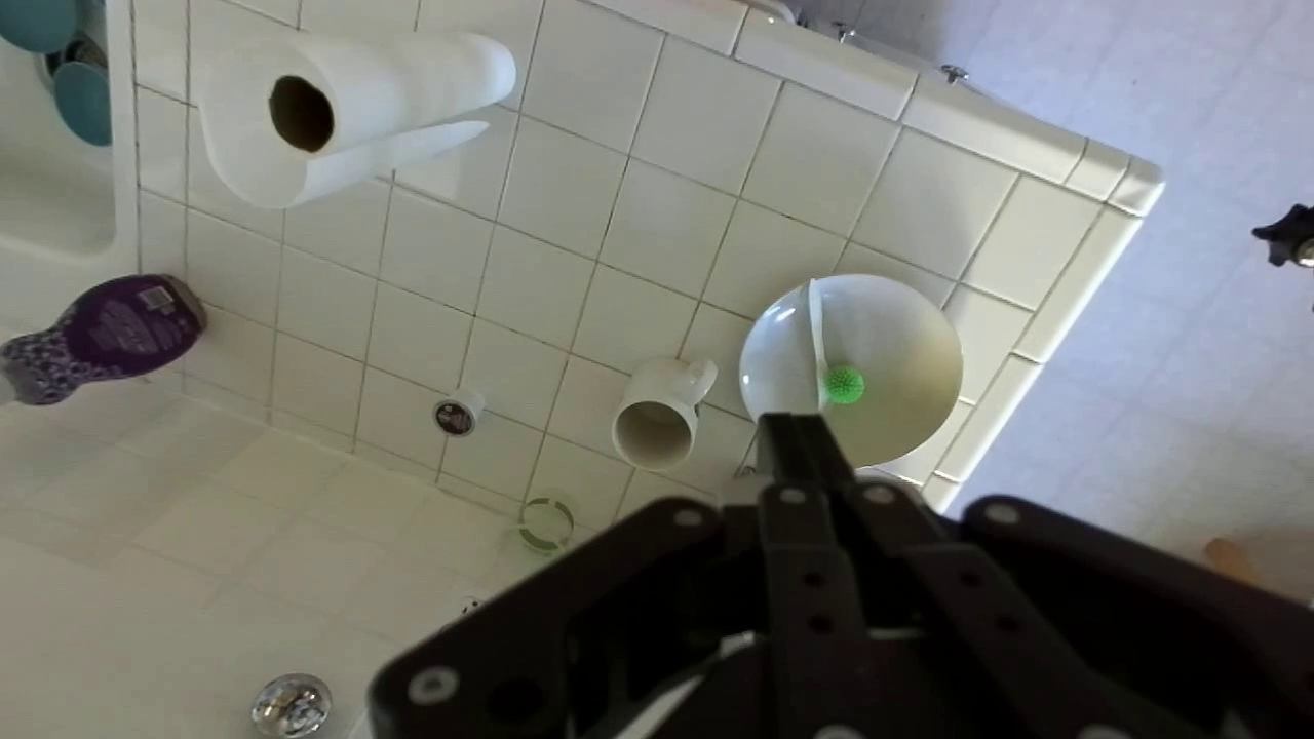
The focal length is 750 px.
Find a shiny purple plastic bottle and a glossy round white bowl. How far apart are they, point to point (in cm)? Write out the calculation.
Shiny purple plastic bottle: at (139, 326), depth: about 80.3 cm
Glossy round white bowl: at (907, 328), depth: about 72.5 cm
Difference in the image plane: about 79.4 cm
Depth difference = 80.3 - 72.5 = 7.8 cm
Total distance = sqrt(difference in the image plane^2 + depth difference^2) = sqrt(79.4^2 + 7.8^2) = 79.8 cm
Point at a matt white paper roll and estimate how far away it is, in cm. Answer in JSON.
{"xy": [420, 77], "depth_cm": 53.4}
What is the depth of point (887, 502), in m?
0.13
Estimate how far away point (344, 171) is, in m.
0.49
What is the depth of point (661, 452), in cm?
75.6
